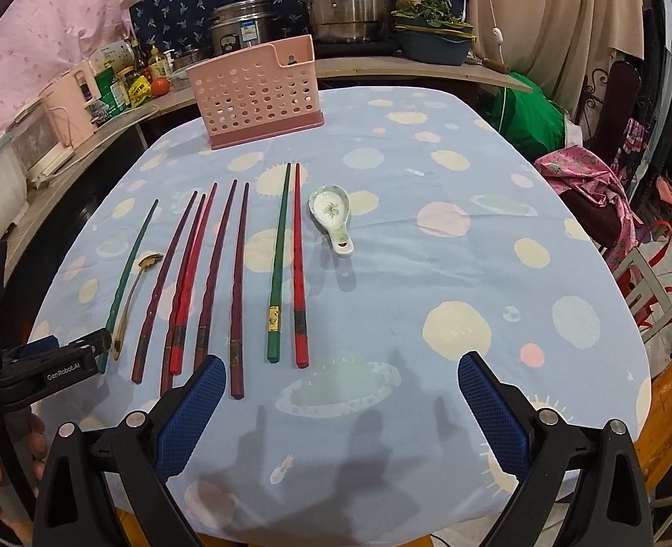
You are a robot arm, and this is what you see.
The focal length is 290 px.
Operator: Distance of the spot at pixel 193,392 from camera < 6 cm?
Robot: no
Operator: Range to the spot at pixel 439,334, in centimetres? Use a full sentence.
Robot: Along the camera's viewing axis, the spot at pixel 439,334 is 17.8 cm out.
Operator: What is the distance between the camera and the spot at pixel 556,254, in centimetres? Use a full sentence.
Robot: Measured from the camera, the spot at pixel 556,254 is 20.5 cm away.
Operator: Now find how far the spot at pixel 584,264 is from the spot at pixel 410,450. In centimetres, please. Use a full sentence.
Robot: The real-world distance between the spot at pixel 410,450 and the spot at pixel 584,264 is approximately 22.6 cm.
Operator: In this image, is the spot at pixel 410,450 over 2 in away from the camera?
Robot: yes
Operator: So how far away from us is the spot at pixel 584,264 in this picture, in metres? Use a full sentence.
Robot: Looking through the camera, the spot at pixel 584,264 is about 0.195 m away.
